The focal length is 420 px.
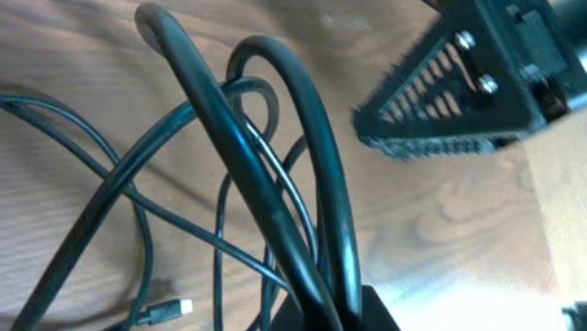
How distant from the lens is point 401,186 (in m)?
0.470

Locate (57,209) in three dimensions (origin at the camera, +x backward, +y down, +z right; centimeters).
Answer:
(-23.5, 2.3, -12.5)

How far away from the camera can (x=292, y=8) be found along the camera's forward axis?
0.395 m

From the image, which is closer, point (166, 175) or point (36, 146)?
point (36, 146)

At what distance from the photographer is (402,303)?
0.431 meters

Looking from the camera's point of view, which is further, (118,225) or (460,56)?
(118,225)

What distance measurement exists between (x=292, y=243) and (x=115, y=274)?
204 mm

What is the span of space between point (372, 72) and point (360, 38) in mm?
40

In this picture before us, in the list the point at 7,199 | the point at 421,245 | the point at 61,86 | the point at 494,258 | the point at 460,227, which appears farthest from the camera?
the point at 494,258

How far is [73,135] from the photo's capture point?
246mm

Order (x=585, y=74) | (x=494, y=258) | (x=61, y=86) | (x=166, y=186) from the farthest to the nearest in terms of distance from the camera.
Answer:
(x=494, y=258), (x=166, y=186), (x=61, y=86), (x=585, y=74)

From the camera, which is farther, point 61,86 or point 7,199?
point 61,86

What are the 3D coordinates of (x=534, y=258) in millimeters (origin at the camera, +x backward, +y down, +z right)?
(-739, 173, 445)

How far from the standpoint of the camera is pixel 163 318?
0.846 feet

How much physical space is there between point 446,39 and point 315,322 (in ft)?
0.469

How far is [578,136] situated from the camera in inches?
28.86

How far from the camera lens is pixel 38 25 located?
244mm

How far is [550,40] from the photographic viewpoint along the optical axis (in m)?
0.165

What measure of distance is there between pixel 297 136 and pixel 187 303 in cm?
16.3

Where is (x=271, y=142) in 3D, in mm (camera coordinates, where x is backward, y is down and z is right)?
(-346, -19, -17)

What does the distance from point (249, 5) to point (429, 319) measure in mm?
375

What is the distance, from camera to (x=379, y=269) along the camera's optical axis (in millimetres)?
414
